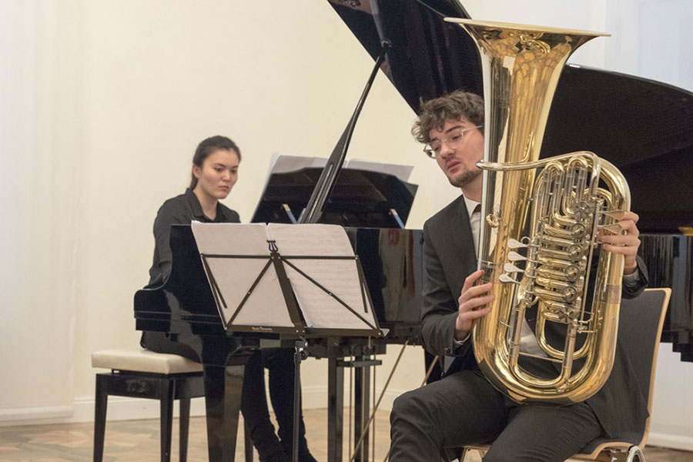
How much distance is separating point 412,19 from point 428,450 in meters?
2.61

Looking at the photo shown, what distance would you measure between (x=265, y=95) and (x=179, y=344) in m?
5.75

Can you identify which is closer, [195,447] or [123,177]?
[195,447]

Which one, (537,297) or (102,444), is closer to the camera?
(537,297)

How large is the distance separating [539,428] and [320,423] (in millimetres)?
7317

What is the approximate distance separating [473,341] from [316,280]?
112cm

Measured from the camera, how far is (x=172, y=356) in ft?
23.3

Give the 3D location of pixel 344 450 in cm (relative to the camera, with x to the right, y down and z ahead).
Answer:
(-1, 118, 965)

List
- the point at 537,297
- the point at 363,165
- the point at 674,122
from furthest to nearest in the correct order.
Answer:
the point at 363,165 > the point at 674,122 > the point at 537,297

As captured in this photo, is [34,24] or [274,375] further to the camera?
[34,24]

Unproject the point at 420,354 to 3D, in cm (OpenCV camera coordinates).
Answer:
(52, 87, 1260)

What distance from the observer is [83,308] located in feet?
36.3

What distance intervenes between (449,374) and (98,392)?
2.80 m

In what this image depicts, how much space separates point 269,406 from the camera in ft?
41.4

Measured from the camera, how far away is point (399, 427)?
4.43 meters

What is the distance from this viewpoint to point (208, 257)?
5.54m

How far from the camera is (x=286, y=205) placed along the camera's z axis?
25.4 ft

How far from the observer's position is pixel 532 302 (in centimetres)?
406

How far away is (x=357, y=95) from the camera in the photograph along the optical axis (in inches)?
535

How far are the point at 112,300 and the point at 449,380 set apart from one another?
6863mm

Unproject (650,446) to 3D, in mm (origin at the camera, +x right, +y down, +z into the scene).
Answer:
(1714, 1214, 10117)

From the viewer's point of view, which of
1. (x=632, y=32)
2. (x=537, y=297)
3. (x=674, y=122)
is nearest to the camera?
(x=537, y=297)

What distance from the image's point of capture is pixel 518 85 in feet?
13.5
